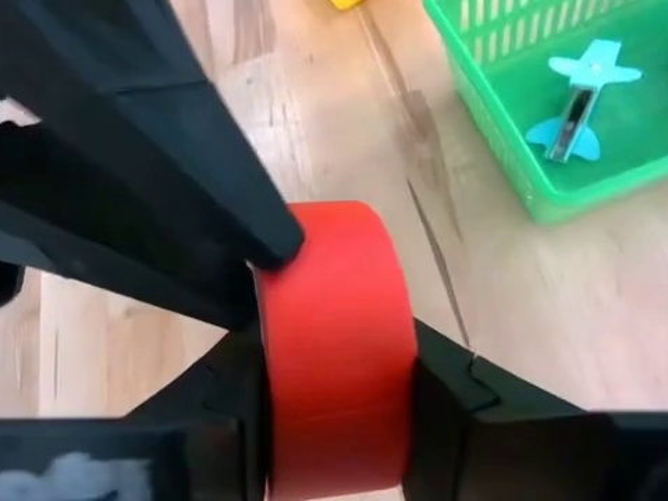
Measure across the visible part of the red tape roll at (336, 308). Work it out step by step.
True span ≈ 2.6 cm
Edges: (266, 353), (416, 344)
Span in pixels = sqrt((416 - 266)^2 + (353 - 344)^2) = 150 px
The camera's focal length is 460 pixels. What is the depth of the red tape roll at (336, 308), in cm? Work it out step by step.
Depth = focal length * true span / span in pixels = 460 * 2.6 / 150 = 8.0 cm
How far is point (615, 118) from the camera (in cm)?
20.6
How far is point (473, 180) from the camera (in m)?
0.217
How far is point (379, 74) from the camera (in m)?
0.252
